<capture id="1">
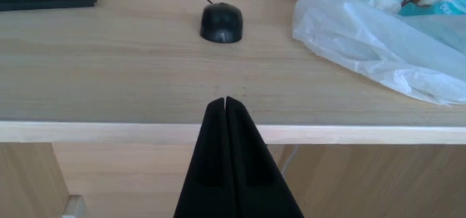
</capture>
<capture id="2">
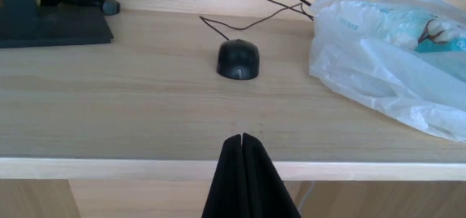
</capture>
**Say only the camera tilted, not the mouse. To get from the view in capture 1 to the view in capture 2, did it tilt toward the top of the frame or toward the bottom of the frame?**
toward the top of the frame

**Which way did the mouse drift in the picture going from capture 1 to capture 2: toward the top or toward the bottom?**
toward the bottom

